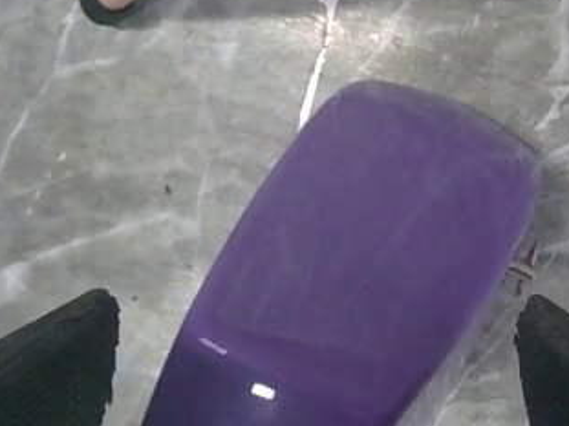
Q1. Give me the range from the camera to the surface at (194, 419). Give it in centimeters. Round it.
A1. about 13 cm

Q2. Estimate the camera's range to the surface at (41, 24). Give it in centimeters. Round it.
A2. about 34 cm

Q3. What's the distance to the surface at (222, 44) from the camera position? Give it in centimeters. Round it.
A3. about 32 cm

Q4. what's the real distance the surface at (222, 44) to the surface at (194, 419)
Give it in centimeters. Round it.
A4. about 22 cm

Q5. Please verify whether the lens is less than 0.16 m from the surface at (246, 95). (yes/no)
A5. no

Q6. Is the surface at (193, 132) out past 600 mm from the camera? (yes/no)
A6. no

